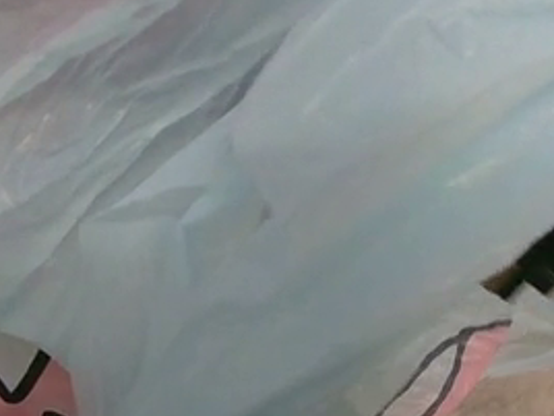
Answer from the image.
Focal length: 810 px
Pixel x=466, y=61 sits 5.1 inches from the camera.
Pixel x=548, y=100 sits 4.9 inches from the camera.
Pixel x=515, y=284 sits 6.0 inches from the camera.
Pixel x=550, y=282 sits 6.1 inches from the camera.
